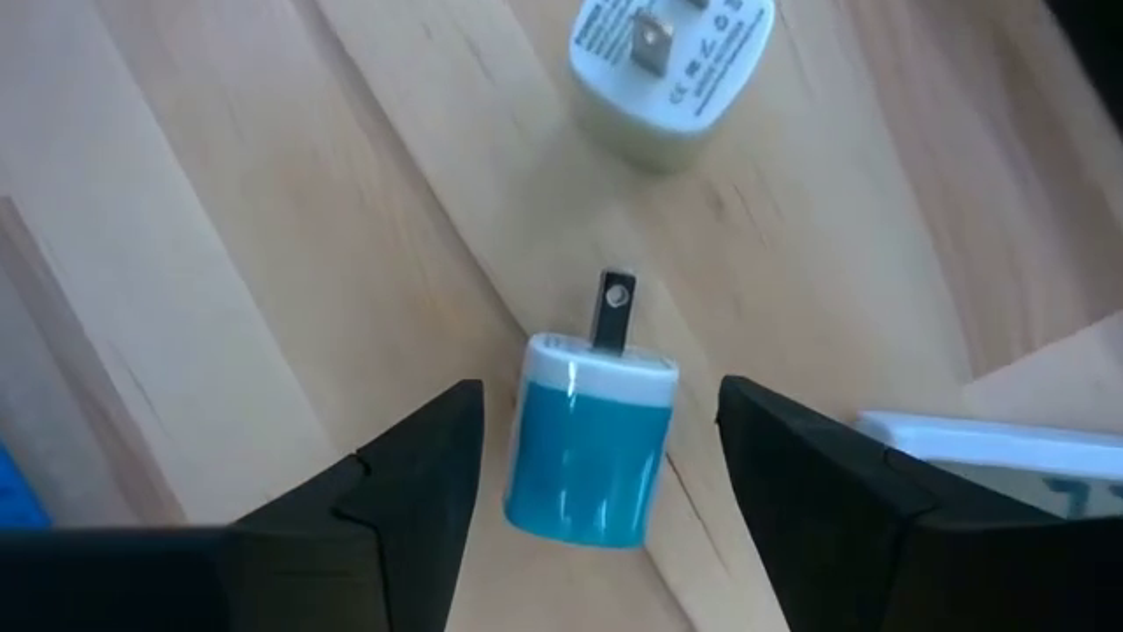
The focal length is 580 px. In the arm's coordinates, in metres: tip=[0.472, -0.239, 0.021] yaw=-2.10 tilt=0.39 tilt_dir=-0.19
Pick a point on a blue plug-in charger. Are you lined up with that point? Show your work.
Blue plug-in charger: at (588, 438)
Going straight down, the gripper lands at: (614, 408)
Gap right in the image ~ -0.005 m
Gap up in the image ~ -0.005 m
Image right, in the arm's axes = (cos(yaw), sin(yaw)) = (cos(-2.10), sin(-2.10)) = (-0.505, -0.863)
Image up, in the arm's axes = (-sin(yaw), cos(yaw)) = (0.863, -0.505)
Move = gap right * image right + gap up * image up = -0.005 * (-0.505, -0.863) + (-0.005) * (0.863, -0.505) = (-0.002, 0.007) m
Target = tip + move = (0.472, -0.239) + (-0.002, 0.007) = (0.470, -0.232) m
Length of the move = sqrt((-0.002)**2 + 0.007**2) = 0.007 m
Lined up (within 0.02 m)? 0.007 < 0.02, so yes
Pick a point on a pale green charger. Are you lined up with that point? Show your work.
Pale green charger: at (676, 71)
Going straight down, the gripper lands at: (614, 408)
Gap right in the image ~ 0.010 m
Gap up in the image ~ 0.058 m
Image right, in the arm's axes = (cos(yaw), sin(yaw)) = (cos(-2.10), sin(-2.10)) = (-0.505, -0.863)
Image up, in the arm's axes = (-sin(yaw), cos(yaw)) = (0.863, -0.505)
Move = gap right * image right + gap up * image up = 0.010 * (-0.505, -0.863) + 0.058 * (0.863, -0.505) = (0.045, -0.038) m
Target = tip + move = (0.472, -0.239) + (0.045, -0.038) = (0.517, -0.277) m
Length of the move = sqrt(0.045**2 + (-0.038)**2) = 0.059 m
Lined up (within 0.02 m)? 0.059 >= 0.02, so no
